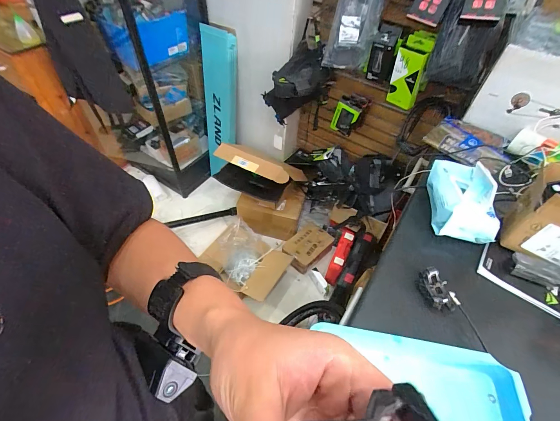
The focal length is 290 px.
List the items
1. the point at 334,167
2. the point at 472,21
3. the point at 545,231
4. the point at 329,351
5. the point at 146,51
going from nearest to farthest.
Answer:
the point at 329,351 < the point at 545,231 < the point at 472,21 < the point at 146,51 < the point at 334,167

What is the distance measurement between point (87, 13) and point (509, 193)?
154.7 cm

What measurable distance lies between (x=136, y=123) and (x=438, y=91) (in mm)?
1555

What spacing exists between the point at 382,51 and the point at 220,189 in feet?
3.599

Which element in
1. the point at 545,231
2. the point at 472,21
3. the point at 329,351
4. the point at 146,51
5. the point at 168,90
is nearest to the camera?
the point at 329,351

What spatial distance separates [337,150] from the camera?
1.548 metres

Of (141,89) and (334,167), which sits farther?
(334,167)

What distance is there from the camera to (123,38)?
3.737ft

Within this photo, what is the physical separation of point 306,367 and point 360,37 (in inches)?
48.73

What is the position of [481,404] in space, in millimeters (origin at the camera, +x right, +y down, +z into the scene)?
(314, 302, 454)

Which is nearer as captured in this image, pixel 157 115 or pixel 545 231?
pixel 545 231

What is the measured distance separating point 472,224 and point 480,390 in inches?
12.06

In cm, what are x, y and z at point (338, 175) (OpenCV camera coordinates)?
(32.5, -19.7, 162.4)

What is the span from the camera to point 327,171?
1633mm

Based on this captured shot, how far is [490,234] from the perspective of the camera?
598 mm

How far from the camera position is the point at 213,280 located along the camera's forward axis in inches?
9.83

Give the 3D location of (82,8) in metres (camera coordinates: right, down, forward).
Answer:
(-0.750, -0.766, 1.112)

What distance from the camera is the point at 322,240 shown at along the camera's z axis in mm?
1564

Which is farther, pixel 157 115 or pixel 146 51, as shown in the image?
pixel 157 115

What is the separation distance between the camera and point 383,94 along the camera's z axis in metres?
1.297

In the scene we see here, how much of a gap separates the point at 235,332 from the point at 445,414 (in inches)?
18.77

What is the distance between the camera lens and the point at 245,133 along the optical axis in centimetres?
161.8

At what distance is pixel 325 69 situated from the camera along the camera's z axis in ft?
3.861
